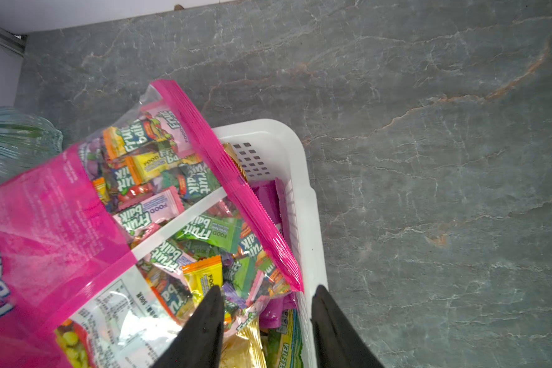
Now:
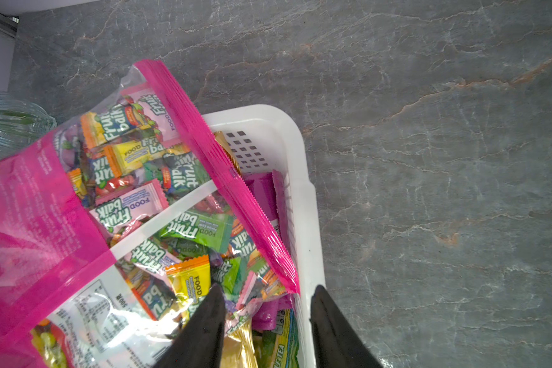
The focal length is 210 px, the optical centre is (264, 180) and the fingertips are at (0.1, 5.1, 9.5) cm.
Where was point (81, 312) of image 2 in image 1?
[103, 311]
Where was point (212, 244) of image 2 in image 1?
[223, 245]
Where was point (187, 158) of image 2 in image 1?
[199, 167]
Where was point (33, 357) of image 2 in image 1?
[56, 355]
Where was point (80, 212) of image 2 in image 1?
[104, 217]
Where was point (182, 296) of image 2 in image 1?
[197, 293]
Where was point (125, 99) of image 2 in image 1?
[144, 115]
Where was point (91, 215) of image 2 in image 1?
[114, 220]
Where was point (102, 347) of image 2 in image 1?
[122, 344]
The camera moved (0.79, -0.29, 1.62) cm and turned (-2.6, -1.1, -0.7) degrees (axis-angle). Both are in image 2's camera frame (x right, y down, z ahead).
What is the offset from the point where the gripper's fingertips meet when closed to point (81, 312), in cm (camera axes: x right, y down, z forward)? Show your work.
In image 1: (103, 311)
Lens distortion: small
Without the rotation = (103, 311) rotated by (2.6, 1.1, 0.7) degrees = (112, 295)
Disparity in x = 112 - 81 = 31 px
Pixels from centre = 112 - 264 = -152 px
Depth = (focal length * move right - pixels from centre * move ahead) / disparity = (210 * 0.79 - (-152) * 1.62) / 31 = (165.9 - (-246.24)) / 31 = 412.14 / 31 = 13.3 cm
Right of the camera ~ -11.6 cm
Down from the camera ~ 7.8 cm
From the fingertips = (right, down, depth) - fingertips = (-11.6, 7.8, 13.3) - (0.1, 5.1, 9.5) = (-11.7, 2.7, 3.8) cm
Would the fingertips close on that exact spot? no
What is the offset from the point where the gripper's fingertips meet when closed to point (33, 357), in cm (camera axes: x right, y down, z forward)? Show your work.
In image 1: (56, 355)
Lens distortion: small
Without the rotation = (56, 355) rotated by (2.6, 1.1, 0.7) degrees = (69, 334)
Disparity in x = 69 - 33 = 36 px
Pixels from centre = 69 - 264 = -195 px
Depth = (focal length * move right - pixels from centre * move ahead) / disparity = (210 * 0.79 - (-195) * 1.62) / 36 = (165.9 - (-315.9)) / 36 = 481.8 / 36 = 13.4 cm
Right of the camera ~ -14.8 cm
Down from the camera ~ 10.5 cm
From the fingertips = (right, down, depth) - fingertips = (-14.8, 10.5, 13.4) - (0.1, 5.1, 9.5) = (-14.9, 5.4, 3.9) cm
Would the fingertips close on that exact spot? no
